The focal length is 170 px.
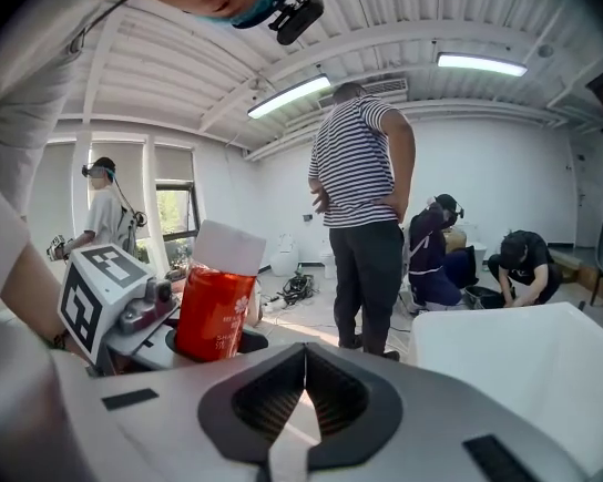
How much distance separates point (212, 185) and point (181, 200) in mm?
620

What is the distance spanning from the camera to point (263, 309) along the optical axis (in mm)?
1847

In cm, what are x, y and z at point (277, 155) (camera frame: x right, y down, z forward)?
(-53.8, -193.9, 360.4)

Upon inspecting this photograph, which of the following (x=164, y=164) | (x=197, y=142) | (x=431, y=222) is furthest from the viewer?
(x=197, y=142)

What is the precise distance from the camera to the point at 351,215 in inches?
27.88

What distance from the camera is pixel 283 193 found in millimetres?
3678

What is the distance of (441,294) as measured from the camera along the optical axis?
1167 millimetres

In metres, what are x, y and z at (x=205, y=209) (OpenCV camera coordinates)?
(-1.692, -0.576, 2.737)

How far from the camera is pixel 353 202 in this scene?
2.270 ft

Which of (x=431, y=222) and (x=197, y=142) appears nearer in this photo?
(x=431, y=222)

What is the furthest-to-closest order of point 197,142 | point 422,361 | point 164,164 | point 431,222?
point 197,142 > point 164,164 > point 431,222 > point 422,361

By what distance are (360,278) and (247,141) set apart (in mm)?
3786

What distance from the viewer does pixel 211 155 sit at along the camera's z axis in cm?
286.3

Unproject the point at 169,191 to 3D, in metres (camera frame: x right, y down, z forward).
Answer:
(-2.217, -0.888, 2.371)

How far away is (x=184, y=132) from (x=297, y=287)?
3.249 meters

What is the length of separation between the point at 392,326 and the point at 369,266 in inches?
38.61

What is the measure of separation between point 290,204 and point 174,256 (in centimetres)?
248.0

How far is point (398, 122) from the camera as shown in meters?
0.477

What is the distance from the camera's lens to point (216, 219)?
290.0 cm

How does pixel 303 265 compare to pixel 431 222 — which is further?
pixel 303 265

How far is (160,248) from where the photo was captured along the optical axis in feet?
6.483

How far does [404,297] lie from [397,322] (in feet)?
1.746

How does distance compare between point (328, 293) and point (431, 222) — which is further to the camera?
point (328, 293)
